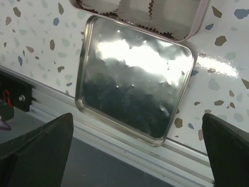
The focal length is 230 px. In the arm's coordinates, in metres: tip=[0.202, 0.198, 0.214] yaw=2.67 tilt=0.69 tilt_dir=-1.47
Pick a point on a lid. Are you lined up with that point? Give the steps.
Lid: pixel (135, 85)
Going straight down, the gripper lands at: (195, 64)
Error right in the image ≈ -0.098 m
Error up in the image ≈ -0.043 m
Image right, in the arm's axes = (cos(yaw), sin(yaw)) = (cos(2.67), sin(2.67)) = (-0.891, 0.454)
Image up, in the arm's axes = (-sin(yaw), cos(yaw)) = (-0.454, -0.891)
Move = error right · image right + error up · image up = -0.098 · (-0.891, 0.454) + (-0.043) · (-0.454, -0.891) = (0.107, -0.006) m
Target = tip + move = (0.202, 0.198) + (0.107, -0.006) = (0.309, 0.192) m
Distance to move = √(0.107² + (-0.006)²) = 0.107 m
Lined up (within 0.02 m)? 0.107 ≥ 0.02, so no
